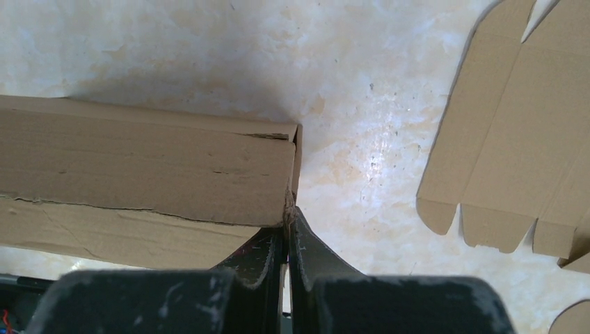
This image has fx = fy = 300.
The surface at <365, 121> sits 12.5 in from the camera.
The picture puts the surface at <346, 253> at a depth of 14.6 in.
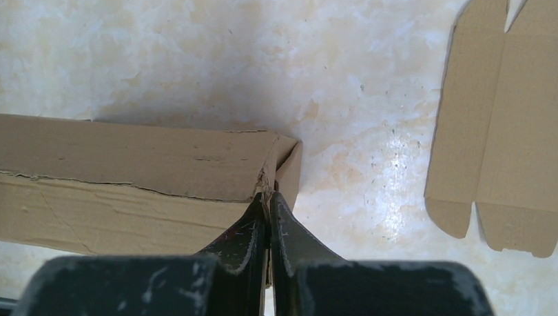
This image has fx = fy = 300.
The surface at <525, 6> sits 11.2 in from the camera.
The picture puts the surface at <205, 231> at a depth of 6.1 in.
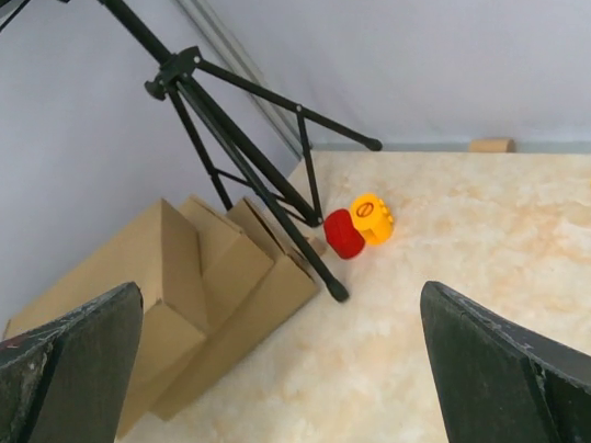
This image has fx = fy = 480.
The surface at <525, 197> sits 19.7 in from the camera.
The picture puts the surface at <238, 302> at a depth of 21.2 in.
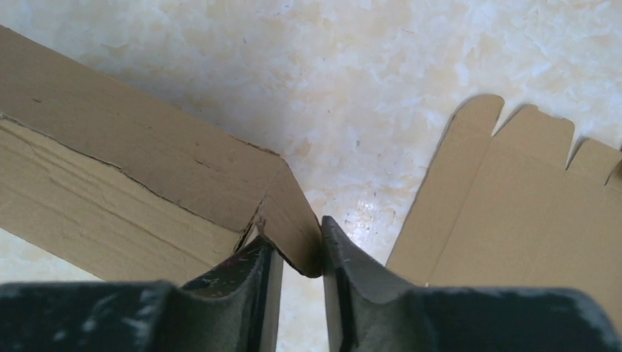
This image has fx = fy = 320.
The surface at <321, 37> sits 12.9 in from the camera.
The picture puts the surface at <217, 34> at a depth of 12.7 in.
